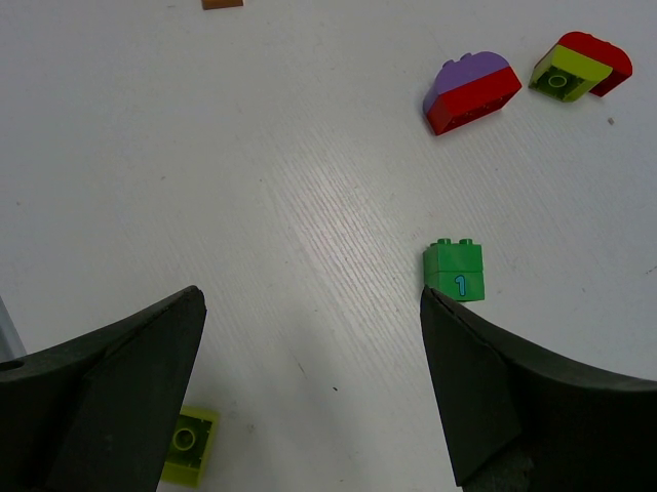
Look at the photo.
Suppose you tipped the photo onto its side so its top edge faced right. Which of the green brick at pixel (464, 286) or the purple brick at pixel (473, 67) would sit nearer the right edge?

The purple brick

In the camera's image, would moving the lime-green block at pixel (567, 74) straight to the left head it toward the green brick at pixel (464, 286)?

Yes

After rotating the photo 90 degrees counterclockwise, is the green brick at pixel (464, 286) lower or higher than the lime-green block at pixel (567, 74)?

Lower

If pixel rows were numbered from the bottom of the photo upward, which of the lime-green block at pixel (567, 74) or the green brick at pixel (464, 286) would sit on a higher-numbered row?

The lime-green block

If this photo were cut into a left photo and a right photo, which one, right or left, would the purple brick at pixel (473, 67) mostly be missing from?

Left

